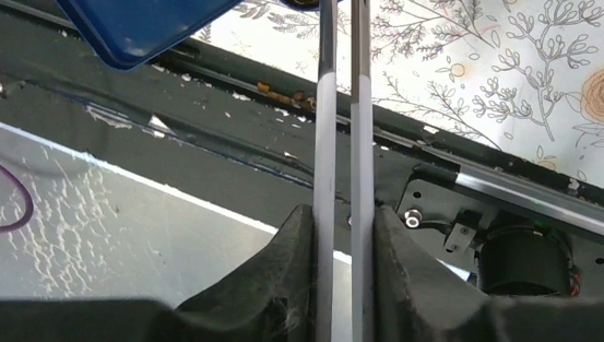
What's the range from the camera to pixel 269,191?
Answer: 0.415 meters
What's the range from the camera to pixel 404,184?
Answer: 0.362 meters
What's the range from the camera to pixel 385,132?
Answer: 0.358 meters
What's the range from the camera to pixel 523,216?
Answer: 0.329 meters
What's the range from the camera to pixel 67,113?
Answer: 0.454 meters
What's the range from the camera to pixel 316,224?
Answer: 0.127 meters
